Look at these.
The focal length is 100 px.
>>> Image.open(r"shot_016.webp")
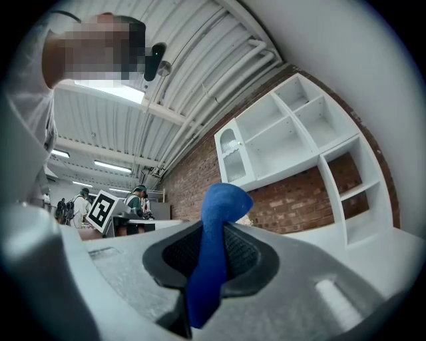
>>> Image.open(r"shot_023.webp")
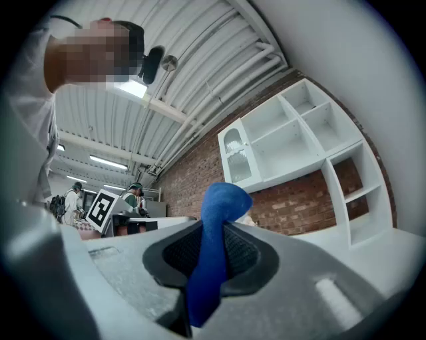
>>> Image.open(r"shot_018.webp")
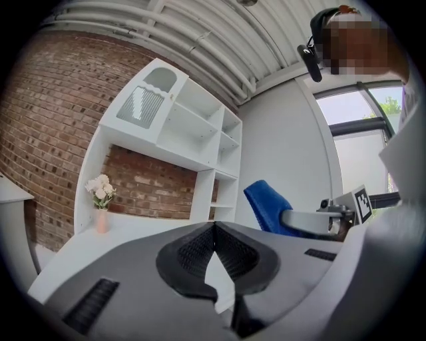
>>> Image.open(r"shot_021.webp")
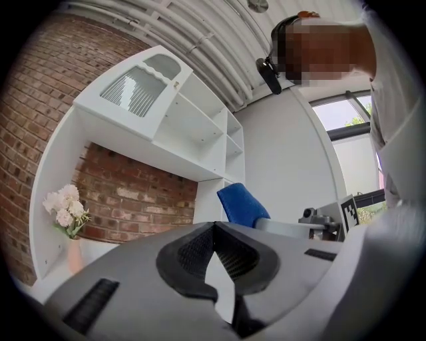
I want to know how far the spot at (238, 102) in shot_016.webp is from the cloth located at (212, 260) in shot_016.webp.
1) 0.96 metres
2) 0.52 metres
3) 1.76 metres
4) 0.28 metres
3) 1.76 metres
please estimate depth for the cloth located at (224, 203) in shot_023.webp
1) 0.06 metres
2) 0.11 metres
2) 0.11 metres
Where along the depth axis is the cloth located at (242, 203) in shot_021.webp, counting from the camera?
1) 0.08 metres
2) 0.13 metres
2) 0.13 metres
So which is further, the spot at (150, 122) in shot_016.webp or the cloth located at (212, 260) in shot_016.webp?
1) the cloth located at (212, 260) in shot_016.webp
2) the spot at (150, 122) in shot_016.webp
2) the spot at (150, 122) in shot_016.webp
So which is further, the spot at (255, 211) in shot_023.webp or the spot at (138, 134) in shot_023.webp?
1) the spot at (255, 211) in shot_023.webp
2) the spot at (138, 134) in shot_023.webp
2) the spot at (138, 134) in shot_023.webp
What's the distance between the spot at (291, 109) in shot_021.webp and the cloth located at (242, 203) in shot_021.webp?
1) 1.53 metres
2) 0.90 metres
1) 1.53 metres
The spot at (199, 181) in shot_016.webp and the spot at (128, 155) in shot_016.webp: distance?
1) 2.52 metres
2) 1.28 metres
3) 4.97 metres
1) 2.52 metres
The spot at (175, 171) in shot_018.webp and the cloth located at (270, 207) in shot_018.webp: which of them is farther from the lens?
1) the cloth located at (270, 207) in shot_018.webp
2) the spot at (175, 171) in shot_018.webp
2) the spot at (175, 171) in shot_018.webp
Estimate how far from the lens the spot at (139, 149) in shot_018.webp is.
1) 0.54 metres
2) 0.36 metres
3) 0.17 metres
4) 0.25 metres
1) 0.54 metres
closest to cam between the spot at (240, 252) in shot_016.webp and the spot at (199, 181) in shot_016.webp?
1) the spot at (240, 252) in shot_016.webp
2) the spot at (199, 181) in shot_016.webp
1) the spot at (240, 252) in shot_016.webp
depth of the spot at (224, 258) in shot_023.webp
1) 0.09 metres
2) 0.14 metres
1) 0.09 metres
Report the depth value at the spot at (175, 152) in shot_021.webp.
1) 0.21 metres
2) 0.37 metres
2) 0.37 metres
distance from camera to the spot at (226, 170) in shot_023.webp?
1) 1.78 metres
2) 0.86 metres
2) 0.86 metres
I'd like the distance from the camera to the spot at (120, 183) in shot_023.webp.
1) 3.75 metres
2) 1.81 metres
1) 3.75 metres
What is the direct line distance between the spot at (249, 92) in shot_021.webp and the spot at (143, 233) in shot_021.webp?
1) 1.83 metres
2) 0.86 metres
1) 1.83 metres
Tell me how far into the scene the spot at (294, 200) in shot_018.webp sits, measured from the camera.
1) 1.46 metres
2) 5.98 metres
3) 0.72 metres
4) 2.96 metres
3) 0.72 metres
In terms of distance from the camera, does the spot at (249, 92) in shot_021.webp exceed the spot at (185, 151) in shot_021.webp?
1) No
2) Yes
2) Yes
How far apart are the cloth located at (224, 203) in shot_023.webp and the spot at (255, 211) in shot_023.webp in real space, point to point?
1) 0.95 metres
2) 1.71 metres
1) 0.95 metres
